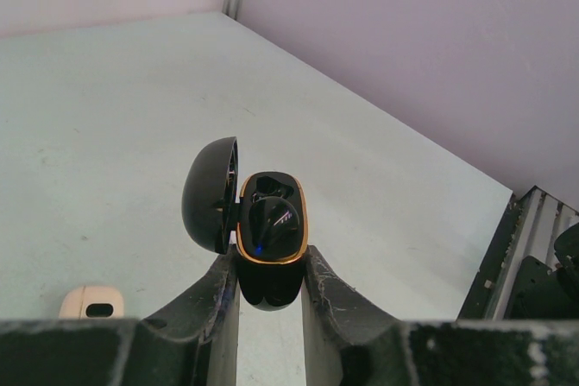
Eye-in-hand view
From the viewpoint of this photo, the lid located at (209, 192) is 10.9 cm away.
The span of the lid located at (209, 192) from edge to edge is 1.6 cm.
